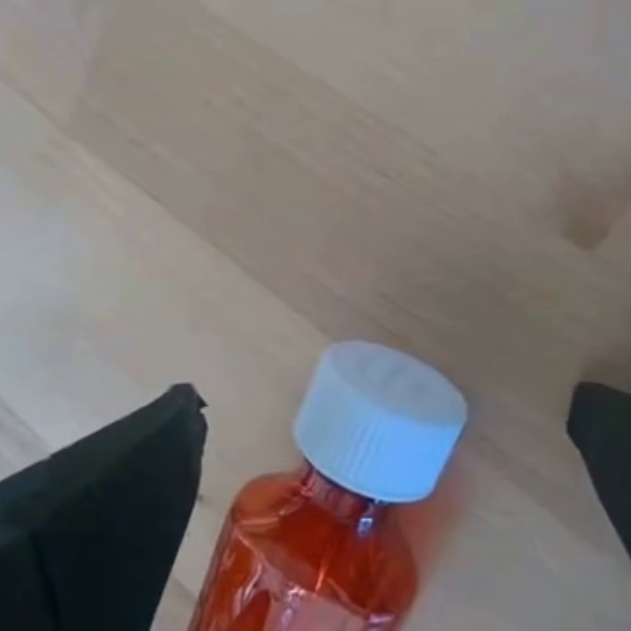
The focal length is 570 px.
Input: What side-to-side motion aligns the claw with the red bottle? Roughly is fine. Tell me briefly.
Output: Looks like 2 centimetres left.
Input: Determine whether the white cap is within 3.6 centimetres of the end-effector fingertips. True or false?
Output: True
